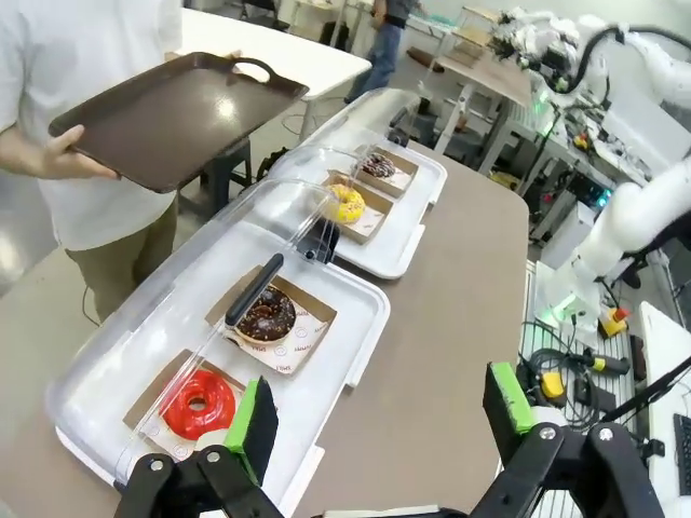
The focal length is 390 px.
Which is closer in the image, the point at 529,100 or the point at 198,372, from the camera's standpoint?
the point at 198,372

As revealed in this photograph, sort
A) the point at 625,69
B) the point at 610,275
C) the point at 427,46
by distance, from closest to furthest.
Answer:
the point at 610,275 → the point at 625,69 → the point at 427,46

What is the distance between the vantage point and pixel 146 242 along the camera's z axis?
2.598 ft

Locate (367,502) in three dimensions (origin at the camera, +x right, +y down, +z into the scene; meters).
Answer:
(0.017, 0.262, 0.404)

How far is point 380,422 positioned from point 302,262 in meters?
0.267

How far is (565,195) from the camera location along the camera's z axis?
1907 millimetres

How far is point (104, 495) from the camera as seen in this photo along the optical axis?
1.035 feet

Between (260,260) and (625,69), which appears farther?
(625,69)

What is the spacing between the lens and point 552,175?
2.074 m

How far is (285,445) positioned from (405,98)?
691mm

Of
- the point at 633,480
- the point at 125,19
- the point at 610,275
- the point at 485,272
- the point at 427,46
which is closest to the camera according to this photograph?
the point at 633,480

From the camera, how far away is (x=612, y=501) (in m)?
0.069

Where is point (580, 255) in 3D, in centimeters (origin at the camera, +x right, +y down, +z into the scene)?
(52.9, -5.3, 80.3)

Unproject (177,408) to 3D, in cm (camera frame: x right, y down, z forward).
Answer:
(-20.2, 15.0, 40.0)

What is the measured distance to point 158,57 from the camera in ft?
1.755

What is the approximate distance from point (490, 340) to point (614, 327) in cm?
50.0

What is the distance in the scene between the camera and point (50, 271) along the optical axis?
1300 mm

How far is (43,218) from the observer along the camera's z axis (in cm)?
142.4

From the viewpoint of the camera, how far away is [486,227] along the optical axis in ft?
2.726

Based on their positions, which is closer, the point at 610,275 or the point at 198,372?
the point at 198,372

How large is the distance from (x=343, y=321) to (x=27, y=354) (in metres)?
1.328

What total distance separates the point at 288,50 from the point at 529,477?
1409 mm

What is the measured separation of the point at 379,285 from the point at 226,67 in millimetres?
484
